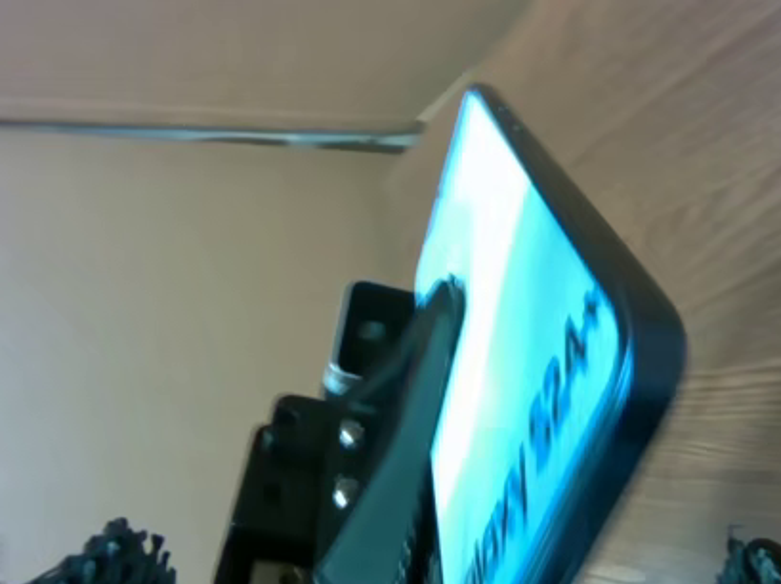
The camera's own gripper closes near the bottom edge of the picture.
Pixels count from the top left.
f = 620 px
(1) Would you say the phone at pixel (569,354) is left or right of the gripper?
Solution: right
